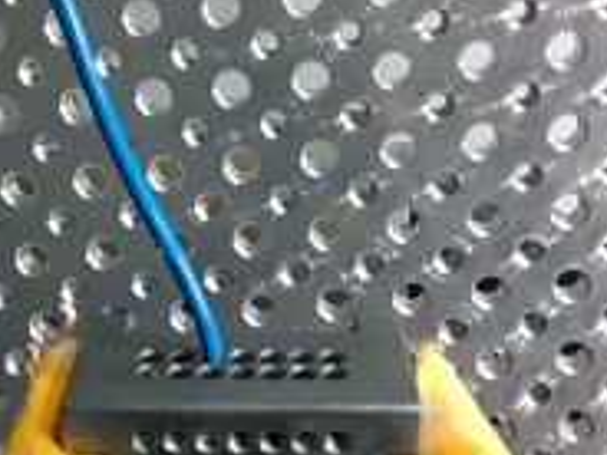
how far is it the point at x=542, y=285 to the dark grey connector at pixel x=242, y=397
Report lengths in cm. 16.1 centimeters
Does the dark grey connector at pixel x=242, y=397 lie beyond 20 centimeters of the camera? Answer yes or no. No
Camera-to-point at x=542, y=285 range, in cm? 26.0 centimeters
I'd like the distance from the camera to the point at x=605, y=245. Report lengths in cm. 25.8 centimeters
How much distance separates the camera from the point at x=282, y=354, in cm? 12.3 centimeters
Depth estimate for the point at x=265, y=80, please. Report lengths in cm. 24.7 centimeters
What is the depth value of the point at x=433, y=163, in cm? 25.2 centimeters
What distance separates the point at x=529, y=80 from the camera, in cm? 24.5 centimeters
